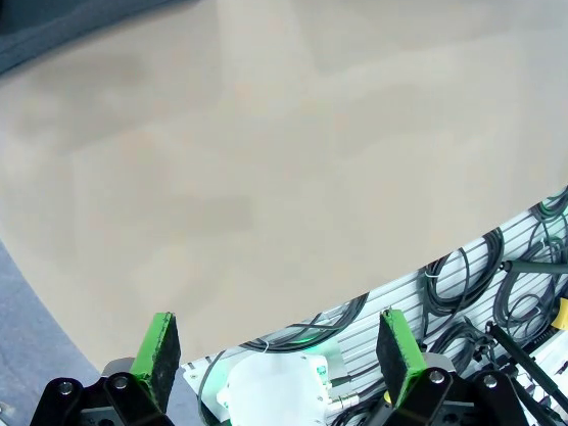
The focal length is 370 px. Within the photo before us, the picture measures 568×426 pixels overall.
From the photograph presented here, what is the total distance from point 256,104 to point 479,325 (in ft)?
2.222

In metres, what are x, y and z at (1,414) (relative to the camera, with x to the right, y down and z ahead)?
(-1.556, 1.124, 1.382)

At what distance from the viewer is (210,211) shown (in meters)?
0.281

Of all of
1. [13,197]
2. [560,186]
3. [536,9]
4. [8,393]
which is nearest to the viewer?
[13,197]

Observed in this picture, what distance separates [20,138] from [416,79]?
1.027 ft

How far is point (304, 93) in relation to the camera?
0.262 metres

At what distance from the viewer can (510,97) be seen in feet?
1.013

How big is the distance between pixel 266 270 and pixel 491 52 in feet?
0.955

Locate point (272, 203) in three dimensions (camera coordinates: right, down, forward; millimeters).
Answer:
(-9, -7, 291)

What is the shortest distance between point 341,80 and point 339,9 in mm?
54

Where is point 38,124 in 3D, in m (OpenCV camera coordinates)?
(-0.176, -0.065, 0.220)

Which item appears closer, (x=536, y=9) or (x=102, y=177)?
(x=102, y=177)

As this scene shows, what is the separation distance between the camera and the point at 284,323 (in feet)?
1.125

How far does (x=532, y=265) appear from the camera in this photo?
61.2 centimetres

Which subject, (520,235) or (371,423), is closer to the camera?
(520,235)

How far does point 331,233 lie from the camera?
0.316 meters

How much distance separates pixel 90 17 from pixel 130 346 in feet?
0.926

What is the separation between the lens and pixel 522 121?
1.061 ft

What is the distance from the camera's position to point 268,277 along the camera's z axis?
0.318m

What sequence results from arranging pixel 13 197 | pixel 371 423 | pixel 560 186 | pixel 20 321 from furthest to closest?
1. pixel 20 321
2. pixel 371 423
3. pixel 560 186
4. pixel 13 197

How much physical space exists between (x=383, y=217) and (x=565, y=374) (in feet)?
3.224

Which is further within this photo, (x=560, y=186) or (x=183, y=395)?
(x=183, y=395)

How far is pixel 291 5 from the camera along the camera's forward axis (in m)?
0.234
